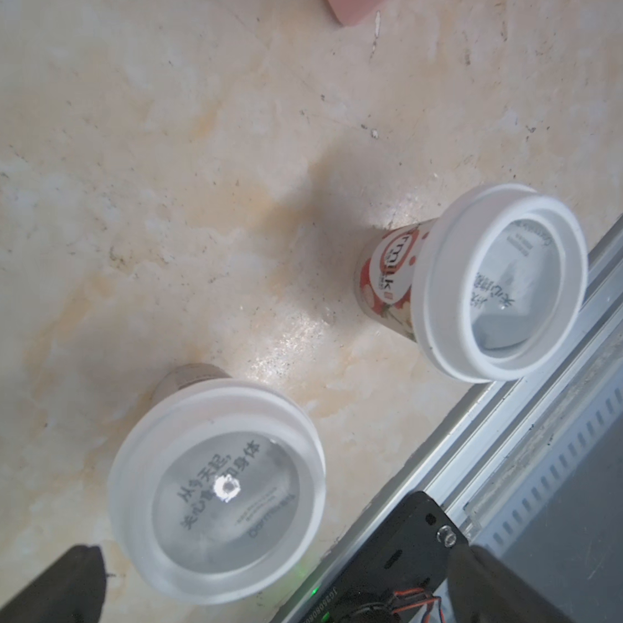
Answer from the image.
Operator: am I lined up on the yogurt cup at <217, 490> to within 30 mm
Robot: Yep.
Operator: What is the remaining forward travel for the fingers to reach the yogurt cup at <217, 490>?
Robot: 25 mm.
